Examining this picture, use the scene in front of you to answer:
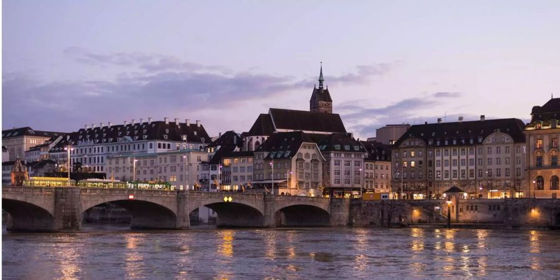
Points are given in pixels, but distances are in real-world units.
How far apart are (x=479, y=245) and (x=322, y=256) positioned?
60.0 ft

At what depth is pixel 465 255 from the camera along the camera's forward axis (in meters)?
57.8

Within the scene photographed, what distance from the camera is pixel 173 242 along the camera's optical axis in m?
68.7

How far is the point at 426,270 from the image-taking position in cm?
4597

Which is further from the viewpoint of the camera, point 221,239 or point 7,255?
point 221,239

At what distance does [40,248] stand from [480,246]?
33.9 metres

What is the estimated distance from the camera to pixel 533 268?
47.5 meters

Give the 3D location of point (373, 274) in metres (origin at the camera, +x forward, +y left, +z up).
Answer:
(43.47, -4.73, -6.81)

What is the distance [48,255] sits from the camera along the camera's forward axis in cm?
5284

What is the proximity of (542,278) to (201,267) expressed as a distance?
689 inches

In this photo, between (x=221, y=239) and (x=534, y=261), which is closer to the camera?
(x=534, y=261)

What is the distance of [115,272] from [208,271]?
15.3ft

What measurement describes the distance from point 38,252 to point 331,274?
71.5 feet

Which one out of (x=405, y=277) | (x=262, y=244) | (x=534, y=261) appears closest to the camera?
(x=405, y=277)

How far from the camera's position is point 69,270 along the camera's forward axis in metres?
43.4

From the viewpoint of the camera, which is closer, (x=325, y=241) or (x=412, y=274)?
(x=412, y=274)

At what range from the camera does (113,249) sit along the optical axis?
195ft

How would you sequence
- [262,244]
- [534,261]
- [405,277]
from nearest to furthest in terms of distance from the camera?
[405,277]
[534,261]
[262,244]

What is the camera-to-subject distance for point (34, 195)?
78062 millimetres

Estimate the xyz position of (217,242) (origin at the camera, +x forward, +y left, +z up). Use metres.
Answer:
(71.31, 5.21, -8.53)

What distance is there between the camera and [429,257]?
55.3 meters

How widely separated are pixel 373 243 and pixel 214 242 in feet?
44.1

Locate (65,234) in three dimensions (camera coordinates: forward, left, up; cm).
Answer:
(7619, 1914, -845)
